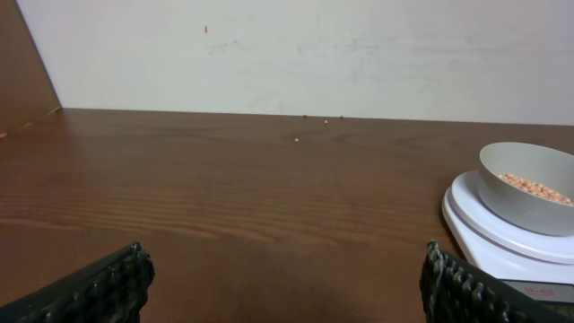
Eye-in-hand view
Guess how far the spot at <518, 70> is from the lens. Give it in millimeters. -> About 542 millimeters.
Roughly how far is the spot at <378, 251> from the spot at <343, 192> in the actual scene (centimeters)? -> About 10 centimeters.
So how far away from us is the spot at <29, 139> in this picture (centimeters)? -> About 52 centimeters.
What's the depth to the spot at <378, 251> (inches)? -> About 12 inches.
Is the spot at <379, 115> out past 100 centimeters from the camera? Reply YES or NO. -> NO.
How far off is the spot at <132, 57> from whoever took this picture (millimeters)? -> About 576 millimeters.
